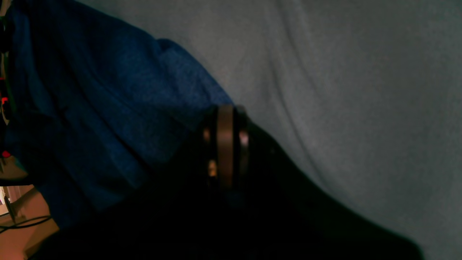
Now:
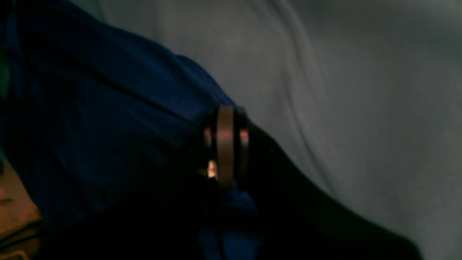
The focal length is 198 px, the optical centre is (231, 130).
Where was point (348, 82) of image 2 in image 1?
[359, 48]
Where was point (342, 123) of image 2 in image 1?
[355, 117]
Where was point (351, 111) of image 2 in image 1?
[368, 95]
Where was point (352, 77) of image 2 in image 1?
[365, 40]
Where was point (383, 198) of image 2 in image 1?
[431, 227]
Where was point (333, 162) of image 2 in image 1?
[346, 175]
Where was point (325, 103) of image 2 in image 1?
[325, 88]
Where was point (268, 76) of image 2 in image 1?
[240, 59]
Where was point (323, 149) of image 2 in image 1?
[330, 157]
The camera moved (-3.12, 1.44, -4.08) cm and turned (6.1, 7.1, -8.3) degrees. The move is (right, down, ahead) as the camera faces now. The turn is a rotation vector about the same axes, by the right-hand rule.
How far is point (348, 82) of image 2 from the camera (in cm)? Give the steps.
In image 1: (359, 48)
Lens distortion: small
Corrected for the turn = (359, 48) rotated by (-6.1, -7.1, 8.3) degrees = (331, 92)
Parallax in x = 331 - 348 = -17 px
Pixels from centre = 331 - 231 = 100 px
Depth = (focal length × move right - pixels from centre × move ahead) / parallax = (198 × (-3.12) - 100 × (-4.08)) / (-17) = (-617.76 - (-408)) / (-17) = -209.76 / (-17) = 12.3 cm
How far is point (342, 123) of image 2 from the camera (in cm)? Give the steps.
In image 1: (355, 117)
Lens distortion: small
Corrected for the turn = (355, 117) rotated by (-6.1, -7.1, 8.3) degrees = (323, 153)
Parallax in y = 153 - 123 = 30 px
Pixels from centre = 153 - 130 = 23 px
Depth = (focal length × move down - pixels from centre × move ahead) / parallax = (198 × 1.44 - 23 × (-4.08)) / 30 = (285.12 - (-93.84)) / 30 = 378.96 / 30 = 12.6 cm
